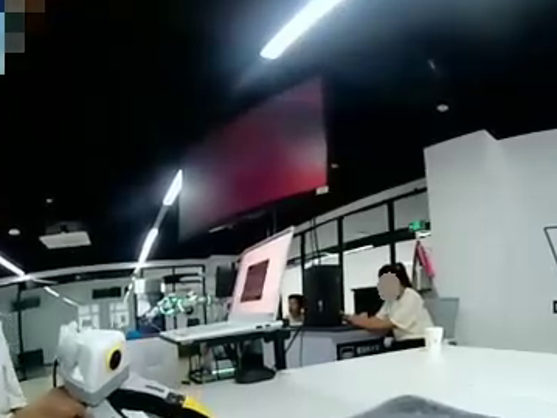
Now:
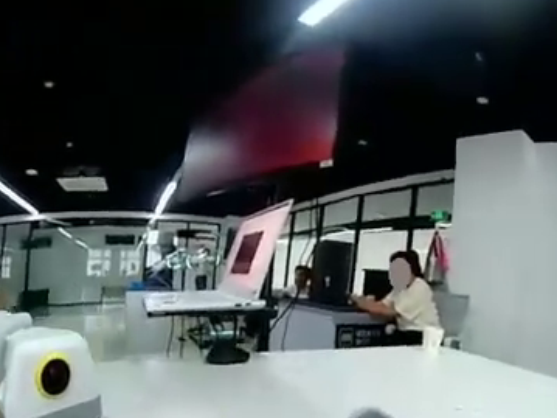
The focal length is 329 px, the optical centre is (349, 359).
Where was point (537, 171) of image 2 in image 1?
[503, 167]
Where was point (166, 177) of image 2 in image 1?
[147, 225]
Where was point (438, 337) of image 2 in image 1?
[438, 336]
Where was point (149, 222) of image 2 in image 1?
[134, 272]
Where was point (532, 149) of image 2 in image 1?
[496, 147]
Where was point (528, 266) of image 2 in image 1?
[510, 259]
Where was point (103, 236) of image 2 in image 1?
[90, 291]
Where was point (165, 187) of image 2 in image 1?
[146, 235]
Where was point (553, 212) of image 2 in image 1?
[525, 203]
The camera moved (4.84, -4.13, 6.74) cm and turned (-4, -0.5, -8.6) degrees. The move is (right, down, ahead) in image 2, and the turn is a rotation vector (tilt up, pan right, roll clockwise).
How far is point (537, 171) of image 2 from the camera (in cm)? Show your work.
Match in image 1: (503, 167)
Lens distortion: too large to triangulate
Depth ≈ 215.7 cm
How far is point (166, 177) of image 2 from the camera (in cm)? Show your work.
Match in image 1: (147, 225)
Lens distortion: too large to triangulate
Depth ≈ 387.0 cm
